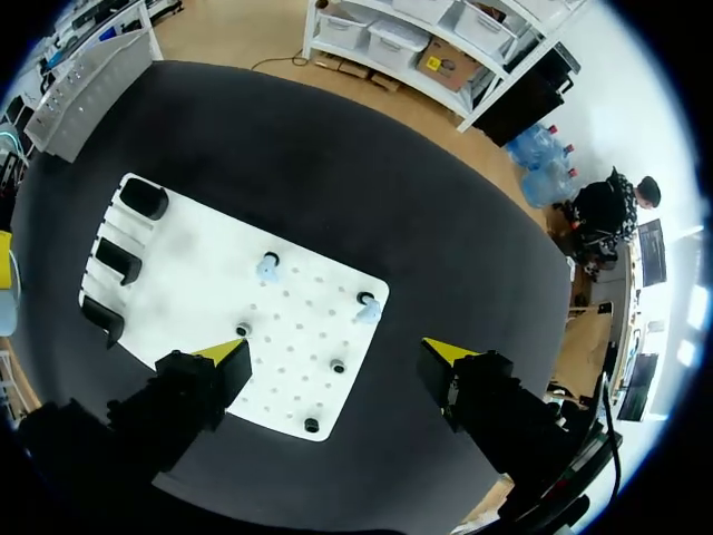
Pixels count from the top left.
Could you estimate how far pixel x=228, y=207 is from the camera (inches)?

Roughly 7.4 inches.

Could you estimate how far pixel x=359, y=337 is from the camera (inches)?

Roughly 7.3 inches.

Could you estimate how far pixel x=184, y=311 is from the camera (inches)?

Roughly 6.3 inches.

Could you estimate how far pixel x=372, y=317 is from the camera (inches)?

Roughly 6.2 inches.

Could you estimate how far pixel x=425, y=262 is from the camera (inches)?

Roughly 8.5 inches.

Could you estimate how far pixel x=224, y=314 is from the camera (inches)?

Roughly 6.6 inches.

Guess how far pixel x=419, y=380 is from the lens. Answer in inches.

It's roughly 7.8 inches from the lens.

distance pixel x=184, y=311 and pixel x=228, y=207
Answer in inches.

~3.9 inches

